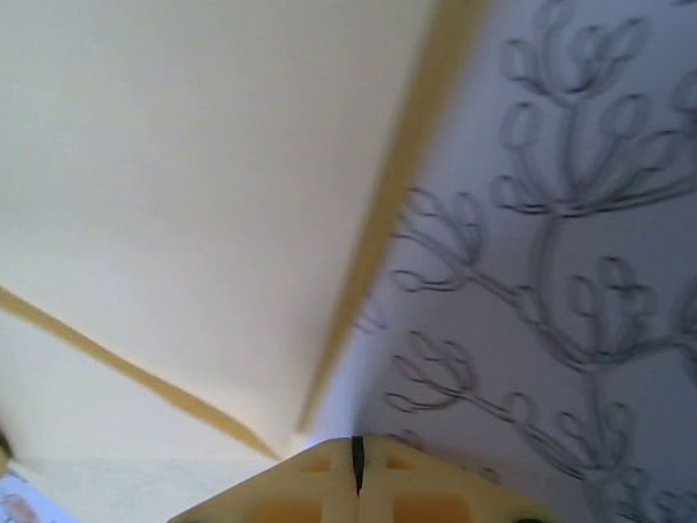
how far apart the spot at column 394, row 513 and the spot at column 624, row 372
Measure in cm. Approximately 3.7 centimetres.
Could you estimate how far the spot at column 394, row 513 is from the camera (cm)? Estimated at 6.6 centimetres.
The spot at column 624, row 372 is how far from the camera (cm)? The camera is 6.7 centimetres from the spot at column 624, row 372.
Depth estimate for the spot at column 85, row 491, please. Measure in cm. Roughly 14.9 centimetres.
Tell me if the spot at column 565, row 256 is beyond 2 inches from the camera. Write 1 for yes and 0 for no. 1
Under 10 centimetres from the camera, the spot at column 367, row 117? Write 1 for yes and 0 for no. 1
